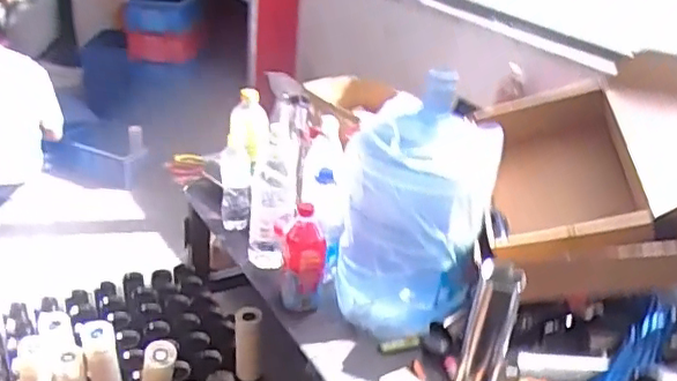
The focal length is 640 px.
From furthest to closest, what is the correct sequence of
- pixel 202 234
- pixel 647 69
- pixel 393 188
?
1. pixel 202 234
2. pixel 647 69
3. pixel 393 188

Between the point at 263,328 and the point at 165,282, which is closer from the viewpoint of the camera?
the point at 263,328

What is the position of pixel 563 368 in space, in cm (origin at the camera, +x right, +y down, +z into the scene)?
(37.2, 29.6, 106.6)

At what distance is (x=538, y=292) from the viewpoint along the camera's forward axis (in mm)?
1074

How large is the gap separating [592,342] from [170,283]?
1.160 metres

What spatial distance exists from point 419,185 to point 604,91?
515mm

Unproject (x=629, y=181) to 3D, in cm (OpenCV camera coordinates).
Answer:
(73.1, -2.2, 162.1)

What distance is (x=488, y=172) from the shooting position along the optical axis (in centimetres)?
115.9

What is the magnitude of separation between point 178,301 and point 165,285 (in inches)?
2.68

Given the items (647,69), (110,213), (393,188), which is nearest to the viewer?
(393,188)

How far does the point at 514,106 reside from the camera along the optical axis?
56.25 inches

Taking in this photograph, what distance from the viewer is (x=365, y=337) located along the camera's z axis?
1225 millimetres

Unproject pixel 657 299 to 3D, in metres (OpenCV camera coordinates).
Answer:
(0.553, 0.189, 1.115)

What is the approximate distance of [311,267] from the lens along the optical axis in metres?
1.260

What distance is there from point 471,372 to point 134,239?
1585 millimetres

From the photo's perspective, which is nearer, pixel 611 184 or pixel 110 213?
pixel 611 184

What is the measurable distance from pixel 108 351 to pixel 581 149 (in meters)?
1.200

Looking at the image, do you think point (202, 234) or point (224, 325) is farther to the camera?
point (202, 234)

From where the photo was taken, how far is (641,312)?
1124 millimetres

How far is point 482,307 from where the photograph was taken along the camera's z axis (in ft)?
3.241

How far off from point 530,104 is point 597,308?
463mm

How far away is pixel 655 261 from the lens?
3.435 feet

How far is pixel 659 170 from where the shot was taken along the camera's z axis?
1.550 metres
